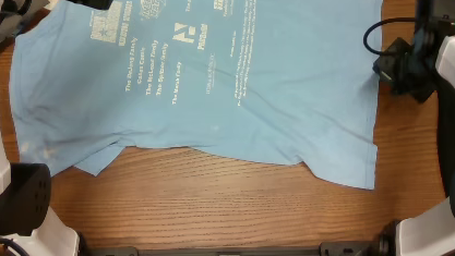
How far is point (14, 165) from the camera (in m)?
0.48
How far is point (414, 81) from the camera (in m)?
0.79
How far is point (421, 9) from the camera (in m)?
0.76
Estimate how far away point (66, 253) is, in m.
0.65
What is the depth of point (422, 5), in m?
0.76
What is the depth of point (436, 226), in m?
0.58
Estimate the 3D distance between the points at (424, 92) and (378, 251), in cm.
27.3
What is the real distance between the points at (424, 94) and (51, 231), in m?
0.61
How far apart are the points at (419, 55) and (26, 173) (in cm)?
52.8
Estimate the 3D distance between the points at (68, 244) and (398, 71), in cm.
56.4
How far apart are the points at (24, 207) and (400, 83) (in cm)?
62.2
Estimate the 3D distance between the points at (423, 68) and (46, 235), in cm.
56.0
